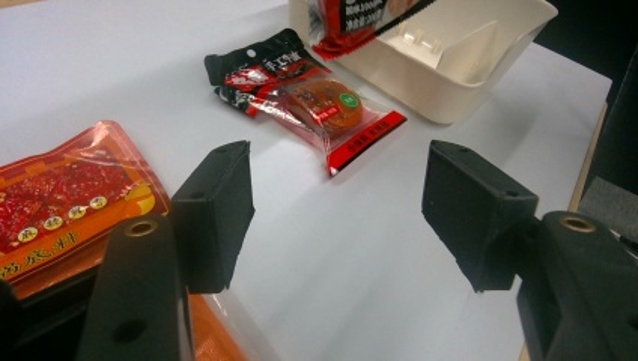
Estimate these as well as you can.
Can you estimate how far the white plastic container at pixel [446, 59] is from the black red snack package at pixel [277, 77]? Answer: 5.9 inches
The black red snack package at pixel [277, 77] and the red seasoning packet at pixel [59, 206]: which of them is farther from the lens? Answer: the black red snack package
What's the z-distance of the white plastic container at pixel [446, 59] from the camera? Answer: 11.3 inches
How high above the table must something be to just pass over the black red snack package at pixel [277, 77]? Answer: 0.9 inches
